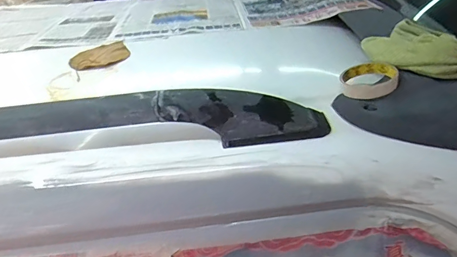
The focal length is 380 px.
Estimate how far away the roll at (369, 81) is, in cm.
57.1
